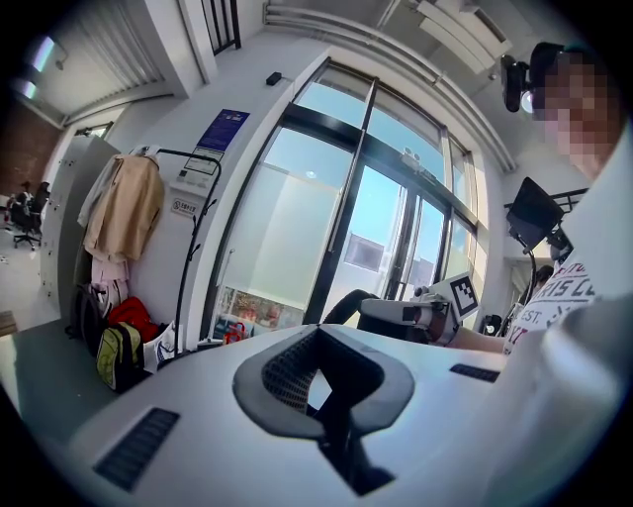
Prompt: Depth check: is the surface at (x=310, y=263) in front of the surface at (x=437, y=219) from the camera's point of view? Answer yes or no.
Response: Yes

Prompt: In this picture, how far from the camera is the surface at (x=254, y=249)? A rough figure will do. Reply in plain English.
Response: The surface at (x=254, y=249) lies at roughly 1.3 meters from the camera.

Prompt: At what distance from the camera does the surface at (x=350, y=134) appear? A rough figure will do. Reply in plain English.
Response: The range from the camera to the surface at (x=350, y=134) is 1.4 meters.

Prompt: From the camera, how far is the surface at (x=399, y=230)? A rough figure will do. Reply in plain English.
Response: The surface at (x=399, y=230) sits 1.6 meters from the camera.

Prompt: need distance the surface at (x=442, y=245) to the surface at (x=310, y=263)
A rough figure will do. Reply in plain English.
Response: The actual distance between the surface at (x=442, y=245) and the surface at (x=310, y=263) is close to 1.9 meters.

